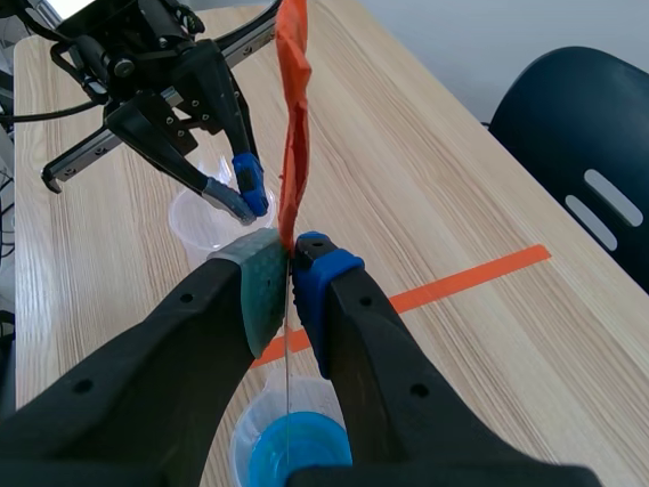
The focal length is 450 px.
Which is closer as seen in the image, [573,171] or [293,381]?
[293,381]

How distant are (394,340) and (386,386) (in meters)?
0.011

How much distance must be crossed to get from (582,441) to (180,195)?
40.8 centimetres

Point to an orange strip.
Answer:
(293, 104)

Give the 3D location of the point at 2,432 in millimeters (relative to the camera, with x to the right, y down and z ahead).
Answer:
(-40, 24, 56)

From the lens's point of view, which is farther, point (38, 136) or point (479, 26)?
point (479, 26)

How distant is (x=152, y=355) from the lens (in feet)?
0.233

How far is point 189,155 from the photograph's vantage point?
1.853ft

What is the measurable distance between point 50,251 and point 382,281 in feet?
1.151

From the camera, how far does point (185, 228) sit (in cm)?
40.2

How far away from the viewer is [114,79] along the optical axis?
232 mm

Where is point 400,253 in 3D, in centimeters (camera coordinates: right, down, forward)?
(8.3, 1.1, 48.3)

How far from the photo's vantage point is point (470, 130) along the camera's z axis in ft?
2.016

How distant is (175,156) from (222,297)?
6.25 inches

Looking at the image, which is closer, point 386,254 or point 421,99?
point 386,254

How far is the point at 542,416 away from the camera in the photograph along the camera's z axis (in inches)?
15.00

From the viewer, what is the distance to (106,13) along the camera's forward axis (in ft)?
0.668

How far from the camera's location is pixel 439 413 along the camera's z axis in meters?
0.062
